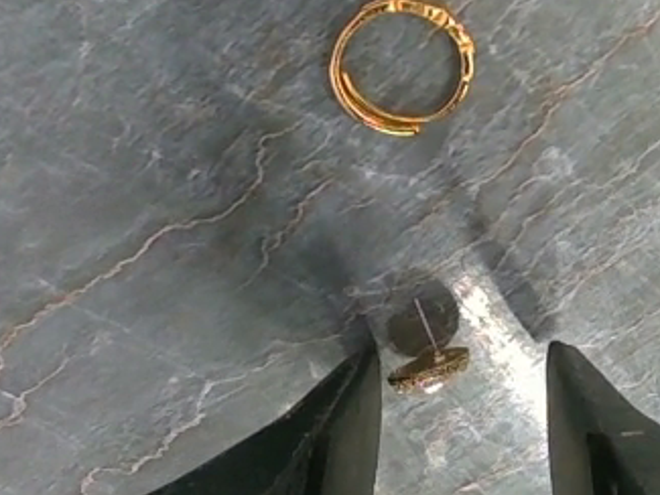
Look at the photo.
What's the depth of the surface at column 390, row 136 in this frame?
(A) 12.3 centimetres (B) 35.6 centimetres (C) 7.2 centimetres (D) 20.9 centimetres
A

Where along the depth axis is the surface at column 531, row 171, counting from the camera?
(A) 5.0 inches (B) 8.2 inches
A

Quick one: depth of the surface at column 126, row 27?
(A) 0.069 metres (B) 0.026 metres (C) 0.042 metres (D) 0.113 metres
D

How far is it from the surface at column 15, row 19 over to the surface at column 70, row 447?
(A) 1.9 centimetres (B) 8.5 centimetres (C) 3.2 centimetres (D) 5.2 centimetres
B

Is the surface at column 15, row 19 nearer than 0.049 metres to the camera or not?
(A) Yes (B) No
B

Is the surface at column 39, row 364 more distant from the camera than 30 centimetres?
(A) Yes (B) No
B

